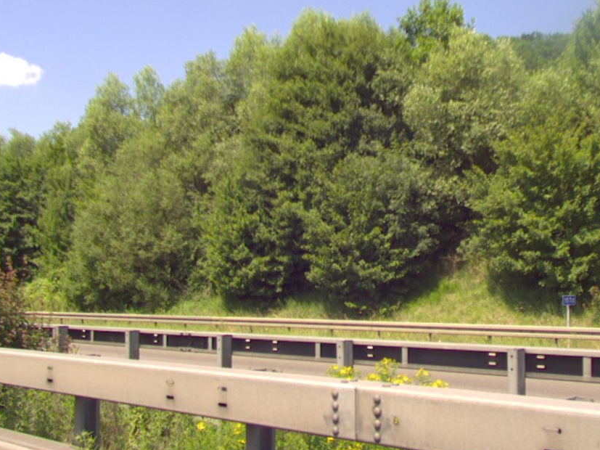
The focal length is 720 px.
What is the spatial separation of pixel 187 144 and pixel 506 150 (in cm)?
1927

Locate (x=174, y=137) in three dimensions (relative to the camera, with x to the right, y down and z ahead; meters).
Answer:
(-6.90, -4.62, 40.37)

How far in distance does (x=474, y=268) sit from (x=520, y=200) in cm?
507

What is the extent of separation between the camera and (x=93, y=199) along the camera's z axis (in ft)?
142

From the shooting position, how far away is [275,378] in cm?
1337

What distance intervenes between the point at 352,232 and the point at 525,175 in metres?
7.25

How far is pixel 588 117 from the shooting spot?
2808 centimetres

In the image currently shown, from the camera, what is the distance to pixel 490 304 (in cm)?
2628

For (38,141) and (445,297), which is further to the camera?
(38,141)

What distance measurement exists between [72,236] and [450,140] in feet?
72.2

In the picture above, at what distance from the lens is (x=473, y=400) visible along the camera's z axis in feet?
33.6

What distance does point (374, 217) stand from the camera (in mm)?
28775

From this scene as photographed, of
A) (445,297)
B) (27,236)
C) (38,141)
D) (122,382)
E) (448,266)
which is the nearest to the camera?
(122,382)

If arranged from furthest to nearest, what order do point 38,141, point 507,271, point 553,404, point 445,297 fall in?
point 38,141 → point 445,297 → point 507,271 → point 553,404

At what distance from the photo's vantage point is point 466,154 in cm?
3160

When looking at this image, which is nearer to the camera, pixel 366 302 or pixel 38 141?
pixel 366 302

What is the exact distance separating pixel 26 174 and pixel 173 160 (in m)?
19.6

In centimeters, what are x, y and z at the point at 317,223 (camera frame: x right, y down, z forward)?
(72, -2, 2928)

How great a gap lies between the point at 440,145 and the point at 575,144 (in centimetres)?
582

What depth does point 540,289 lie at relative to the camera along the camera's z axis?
2523cm

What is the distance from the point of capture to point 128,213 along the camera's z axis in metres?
37.9

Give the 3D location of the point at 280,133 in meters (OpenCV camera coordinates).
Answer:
(-0.88, -4.02, 33.59)

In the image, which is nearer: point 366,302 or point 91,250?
point 366,302
